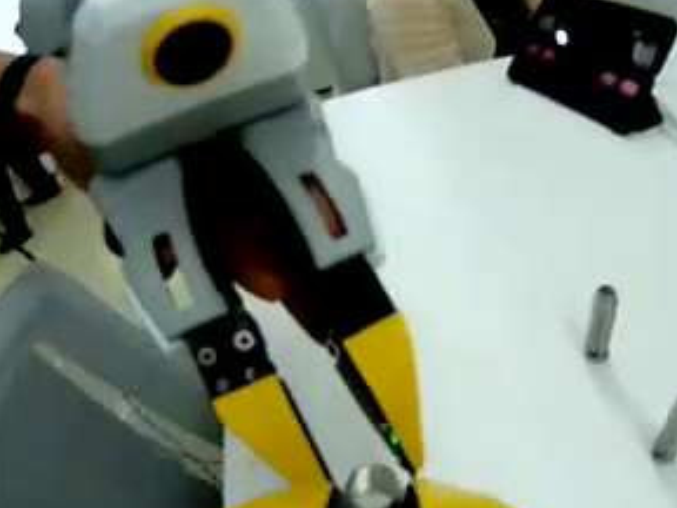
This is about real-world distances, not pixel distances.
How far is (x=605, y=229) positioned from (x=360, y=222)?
294 mm

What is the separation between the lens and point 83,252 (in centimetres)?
226.0

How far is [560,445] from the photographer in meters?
0.24

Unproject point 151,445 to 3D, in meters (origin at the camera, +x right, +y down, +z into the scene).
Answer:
(-0.129, 0.130, 0.302)

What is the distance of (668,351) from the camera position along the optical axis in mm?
261

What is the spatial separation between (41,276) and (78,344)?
48 millimetres

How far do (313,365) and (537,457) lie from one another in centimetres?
16.3

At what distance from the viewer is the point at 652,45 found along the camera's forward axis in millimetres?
415

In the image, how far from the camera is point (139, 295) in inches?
5.53

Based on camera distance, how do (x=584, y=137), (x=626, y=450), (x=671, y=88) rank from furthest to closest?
(x=671, y=88), (x=584, y=137), (x=626, y=450)

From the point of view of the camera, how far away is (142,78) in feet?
0.39

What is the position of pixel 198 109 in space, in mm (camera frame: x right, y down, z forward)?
(-42, -43, 140)

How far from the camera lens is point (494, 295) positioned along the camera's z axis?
34.3cm

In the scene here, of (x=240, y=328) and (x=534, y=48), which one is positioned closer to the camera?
(x=240, y=328)

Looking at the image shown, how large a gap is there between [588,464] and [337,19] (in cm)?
111.0

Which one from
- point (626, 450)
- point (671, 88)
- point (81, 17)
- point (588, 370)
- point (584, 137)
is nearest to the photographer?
point (81, 17)

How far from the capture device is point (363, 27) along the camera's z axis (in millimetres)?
1111

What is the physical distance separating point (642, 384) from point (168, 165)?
0.28 metres

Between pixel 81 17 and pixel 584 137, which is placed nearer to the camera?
pixel 81 17

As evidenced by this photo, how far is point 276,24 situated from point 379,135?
0.47m

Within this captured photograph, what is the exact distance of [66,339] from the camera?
10.67 inches

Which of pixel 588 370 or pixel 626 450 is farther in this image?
pixel 588 370

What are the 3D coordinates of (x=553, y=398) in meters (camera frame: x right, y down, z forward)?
(0.128, 0.087, 0.267)
